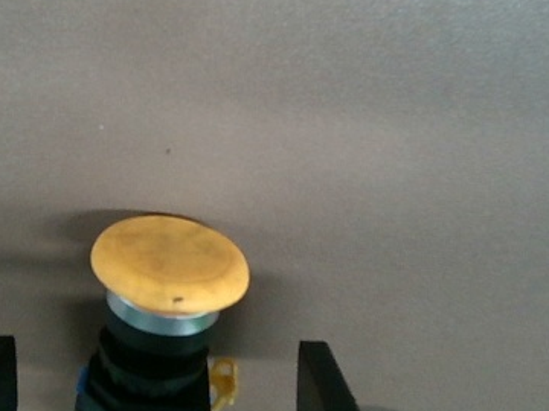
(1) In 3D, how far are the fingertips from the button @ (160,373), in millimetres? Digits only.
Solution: 24
